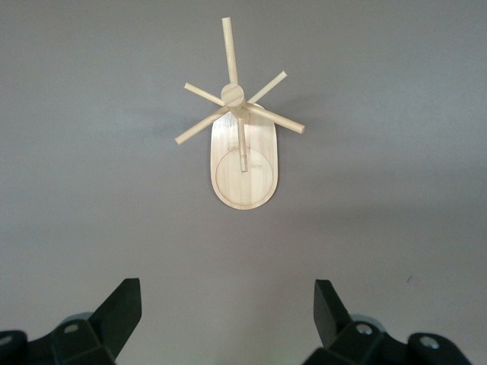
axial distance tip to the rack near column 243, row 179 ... 0.447 m
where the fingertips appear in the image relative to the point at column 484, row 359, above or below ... above
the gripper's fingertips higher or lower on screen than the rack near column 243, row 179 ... lower
